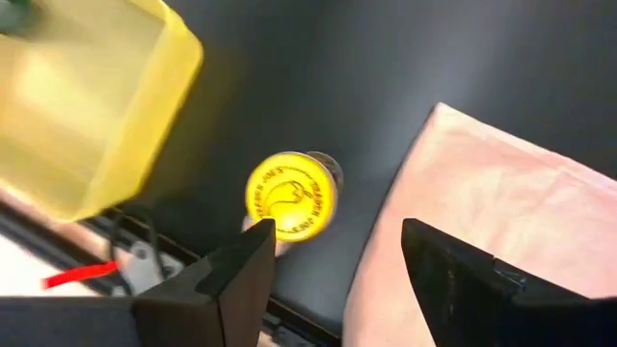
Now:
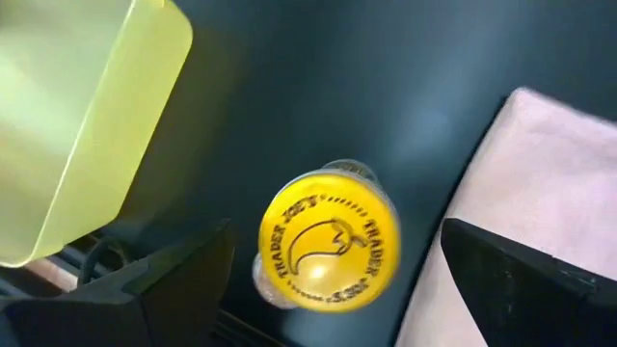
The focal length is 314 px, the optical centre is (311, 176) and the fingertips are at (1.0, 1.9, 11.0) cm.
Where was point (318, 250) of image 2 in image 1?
[283, 199]
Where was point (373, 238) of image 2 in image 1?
[316, 193]
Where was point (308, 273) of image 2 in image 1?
[277, 214]
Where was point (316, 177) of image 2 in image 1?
[285, 155]
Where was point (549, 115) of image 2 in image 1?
[459, 123]
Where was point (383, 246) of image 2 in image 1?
[322, 198]
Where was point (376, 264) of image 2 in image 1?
[318, 209]
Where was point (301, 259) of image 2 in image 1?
[272, 205]
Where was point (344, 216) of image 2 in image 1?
[299, 179]
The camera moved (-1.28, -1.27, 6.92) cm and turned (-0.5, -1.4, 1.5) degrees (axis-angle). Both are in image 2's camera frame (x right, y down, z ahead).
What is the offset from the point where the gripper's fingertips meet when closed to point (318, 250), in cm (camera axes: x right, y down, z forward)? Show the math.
In image 1: (283, 199)
Lens distortion: small
Without the rotation = (283, 199) rotated by (0.5, 1.4, -1.5) degrees = (291, 197)
Shift in y = 197 - 250 = -53 px
Pixels from centre = 197 - 176 = 21 px
Depth = (focal length · move down - pixels from centre · move ahead) / shift = (314 · (-1.27) - 21 · 6.92) / (-53) = (-398.78 - 145.32) / (-53) = -544.1 / (-53) = 10.3 cm
Right of the camera = (x - centre x) · depth / focal length = (318 - 311) · 10.3 / 314 = 0.2 cm
Down from the camera = (y - centre y) · depth / focal length = (250 - 176) · 10.3 / 314 = 2.4 cm
Offset = (right, down, depth) - fingertips = (0.2, 2.4, 10.3) - (1.0, 1.9, 11.0) = (-0.8, 0.5, -0.7) cm
Would the fingertips close on that exact spot? yes
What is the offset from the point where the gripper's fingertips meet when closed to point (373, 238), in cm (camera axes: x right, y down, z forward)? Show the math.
In image 1: (316, 193)
Lens distortion: small
Without the rotation = (316, 193) rotated by (0.5, 1.4, -1.5) degrees = (324, 190)
Shift in x = 324 - 373 = -49 px
Pixels from centre = 324 - 311 = 13 px
Depth = (focal length · move right - pixels from centre · move ahead) / shift = (314 · (-1.28) - 13 · 6.92) / (-49) = (-401.92 - 89.96) / (-49) = -491.88 / (-49) = 10.0 cm
Right of the camera = (x - centre x) · depth / focal length = (373 - 311) · 10.0 / 314 = 2.0 cm
Down from the camera = (y - centre y) · depth / focal length = (238 - 176) · 10.0 / 314 = 2.0 cm
Offset = (right, down, depth) - fingertips = (2.0, 2.0, 10.0) - (1.0, 1.9, 11.0) = (1.0, 0.1, -1.0) cm
Would the fingertips close on that exact spot? yes
